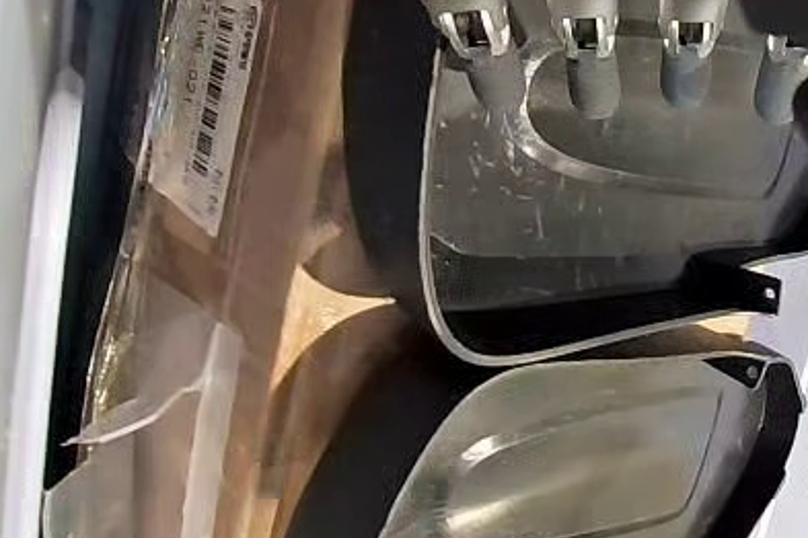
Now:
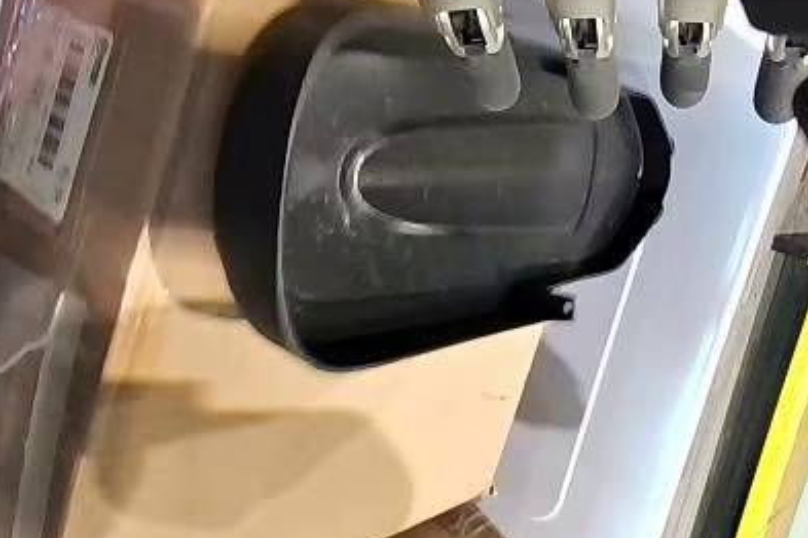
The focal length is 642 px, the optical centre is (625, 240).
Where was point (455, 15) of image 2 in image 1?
on the gripper
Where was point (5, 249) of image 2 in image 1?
[164, 272]
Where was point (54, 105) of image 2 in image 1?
[206, 99]
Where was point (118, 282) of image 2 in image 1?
[277, 308]
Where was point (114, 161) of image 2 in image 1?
[268, 155]
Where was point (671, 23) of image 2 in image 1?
on the gripper
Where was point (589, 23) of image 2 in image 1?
on the gripper
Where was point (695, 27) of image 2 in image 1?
on the gripper
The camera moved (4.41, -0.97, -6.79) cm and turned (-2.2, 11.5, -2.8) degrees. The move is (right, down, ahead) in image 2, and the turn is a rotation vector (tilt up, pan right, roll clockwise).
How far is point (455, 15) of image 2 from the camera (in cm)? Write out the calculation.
Match in image 1: it moves with the camera, so can't triangulate
Depth by eye ≈ 13.5 cm
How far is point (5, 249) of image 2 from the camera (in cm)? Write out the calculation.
Match in image 1: (164, 272)
Lens distortion: small
Corrected for the turn = (164, 272) rotated by (2.2, -11.5, 2.8) degrees = (-68, 221)
Disparity in x = -68 - 5 = -73 px
Pixels from centre = -68 - 625 = -693 px
Depth = (focal length · move right - pixels from centre · move ahead) / disparity = (642 · 4.41 - (-693) · (-6.79)) / (-73) = (2831.22 - 4705.47) / (-73) = -1874.25 / (-73) = 25.7 cm
